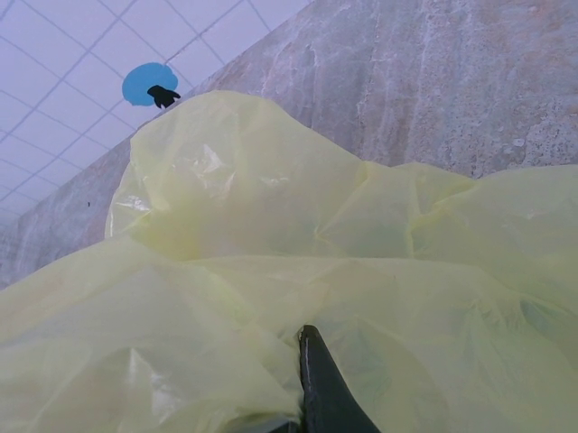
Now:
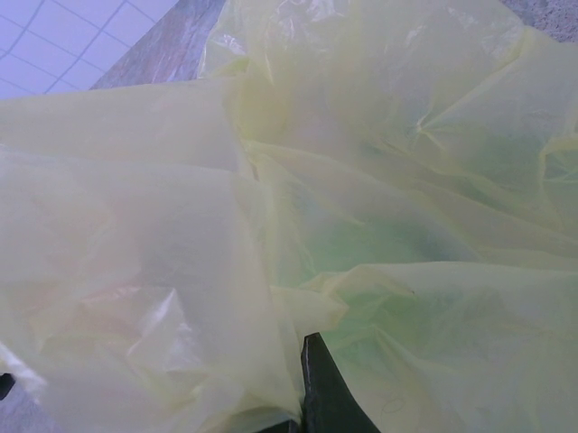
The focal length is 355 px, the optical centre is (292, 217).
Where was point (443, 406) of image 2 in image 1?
out of view
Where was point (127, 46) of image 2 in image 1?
[106, 147]
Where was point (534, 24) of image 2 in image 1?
[443, 171]
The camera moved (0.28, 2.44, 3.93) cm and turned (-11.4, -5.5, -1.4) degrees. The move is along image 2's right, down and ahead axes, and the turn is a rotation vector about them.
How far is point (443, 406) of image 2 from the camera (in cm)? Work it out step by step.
Same point in image 1: out of view, so can't triangulate
Depth by eye ≈ 15.4 cm
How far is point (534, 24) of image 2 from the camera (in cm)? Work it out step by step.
Same point in image 1: (443, 171)
Lens distortion: small
Corrected for the turn = (443, 171) rotated by (11.4, 5.5, 1.4) degrees = (496, 97)
Parallax in y = 97 − 24 = 73 px
Pixels from centre = 97 − 217 = -120 px
Depth = (focal length × move down − pixels from centre × move ahead) ÷ parallax = (355 × 2.44 − (-120) × 3.93) ÷ 73 = (866.2 − (-471.6)) ÷ 73 = 1337.8 ÷ 73 = 18.3 cm
